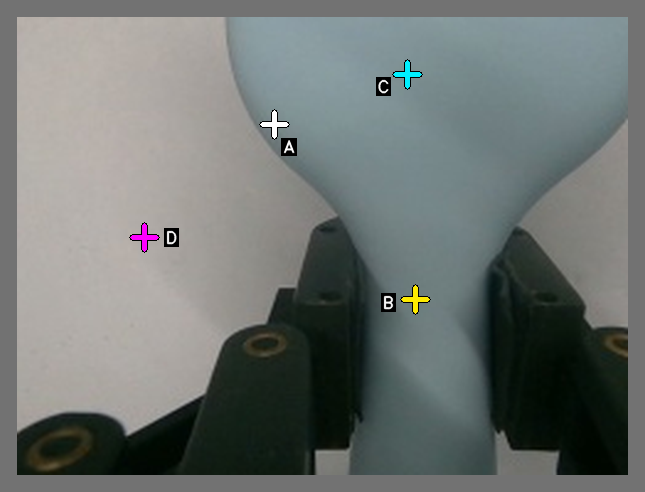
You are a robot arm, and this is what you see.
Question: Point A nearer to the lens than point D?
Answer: Yes

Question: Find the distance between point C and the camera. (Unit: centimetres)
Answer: I'd estimate 7.1 cm.

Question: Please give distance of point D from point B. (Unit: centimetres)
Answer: Roughly 11.5 cm.

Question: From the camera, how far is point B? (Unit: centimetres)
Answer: It's roughly 7.9 cm from the lens.

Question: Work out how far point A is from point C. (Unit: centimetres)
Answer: Just about 2.1 cm.

